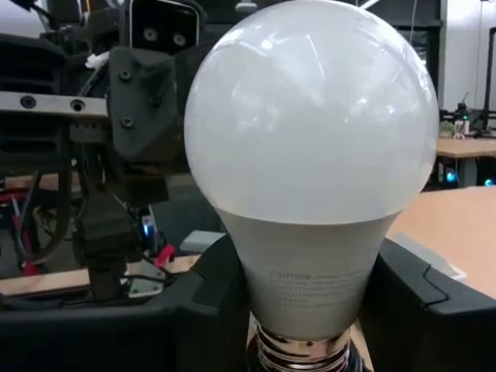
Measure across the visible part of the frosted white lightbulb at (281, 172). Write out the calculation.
Physical size: about 4.8 cm
Opposite edges: (184, 129), (392, 221)
Apparent size = sqrt((392 - 184)^2 + (221 - 129)^2) = 227 px
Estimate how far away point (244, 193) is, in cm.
6.5
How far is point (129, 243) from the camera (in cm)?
50.7
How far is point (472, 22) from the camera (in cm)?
452.5
